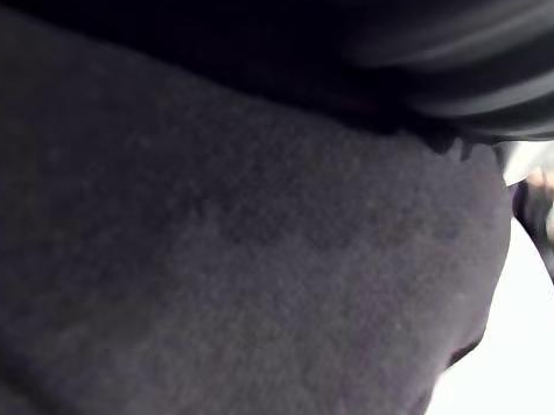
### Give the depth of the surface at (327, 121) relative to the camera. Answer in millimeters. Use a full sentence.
The z-distance from the camera to the surface at (327, 121) is 68 mm.

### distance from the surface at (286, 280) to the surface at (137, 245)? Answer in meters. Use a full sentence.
distance from the surface at (286, 280) to the surface at (137, 245) is roughly 0.027 m

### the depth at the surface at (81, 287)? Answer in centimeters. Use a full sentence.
The distance from the camera to the surface at (81, 287) is 8.5 cm.

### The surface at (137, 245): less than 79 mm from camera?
Yep

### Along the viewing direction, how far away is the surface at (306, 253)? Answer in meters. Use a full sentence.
The surface at (306, 253) is at a depth of 0.069 m.

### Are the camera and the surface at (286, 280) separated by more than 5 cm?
Yep

